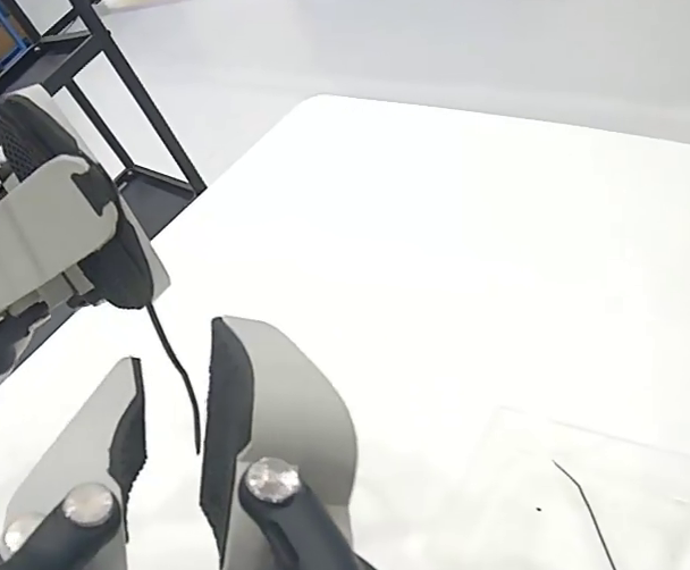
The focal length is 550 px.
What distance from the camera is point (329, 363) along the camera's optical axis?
1.408 ft

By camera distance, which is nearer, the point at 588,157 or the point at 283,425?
the point at 283,425

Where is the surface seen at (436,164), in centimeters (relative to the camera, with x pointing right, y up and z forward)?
(7.8, 10.4, 54.8)

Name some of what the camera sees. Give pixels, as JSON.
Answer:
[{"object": "black frame rack", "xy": [69, 39]}, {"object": "zip tie", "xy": [174, 369]}, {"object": "clear sheet", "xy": [659, 459]}]

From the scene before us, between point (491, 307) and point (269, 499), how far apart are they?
0.360 m

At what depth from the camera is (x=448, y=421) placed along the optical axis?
370 mm

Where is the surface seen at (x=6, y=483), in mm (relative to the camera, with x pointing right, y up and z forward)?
(-317, -193, 450)

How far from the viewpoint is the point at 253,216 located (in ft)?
1.957

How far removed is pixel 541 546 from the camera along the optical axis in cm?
30.6

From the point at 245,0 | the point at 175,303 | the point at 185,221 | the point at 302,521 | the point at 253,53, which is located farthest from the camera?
the point at 245,0

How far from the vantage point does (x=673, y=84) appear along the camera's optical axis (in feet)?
5.114

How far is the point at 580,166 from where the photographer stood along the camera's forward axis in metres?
0.484

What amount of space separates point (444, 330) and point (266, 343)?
32.6 cm

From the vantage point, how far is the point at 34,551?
65mm

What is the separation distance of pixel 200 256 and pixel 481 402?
1.098 ft

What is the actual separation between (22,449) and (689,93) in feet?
5.352

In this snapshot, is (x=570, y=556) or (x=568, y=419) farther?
(x=568, y=419)

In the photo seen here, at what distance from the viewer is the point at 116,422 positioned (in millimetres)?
92
